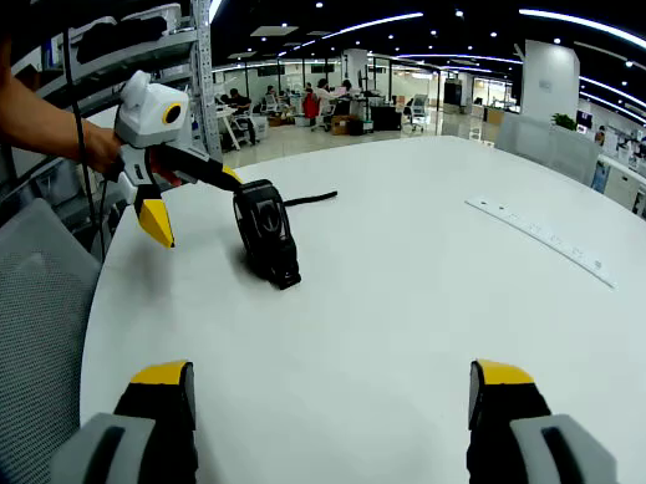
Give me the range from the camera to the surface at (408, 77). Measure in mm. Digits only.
5139

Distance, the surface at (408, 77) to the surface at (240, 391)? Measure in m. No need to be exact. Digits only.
6.73

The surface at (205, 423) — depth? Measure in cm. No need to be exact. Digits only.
14

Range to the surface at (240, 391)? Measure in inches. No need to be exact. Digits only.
6

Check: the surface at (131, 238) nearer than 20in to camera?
yep

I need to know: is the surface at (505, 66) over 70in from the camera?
yep

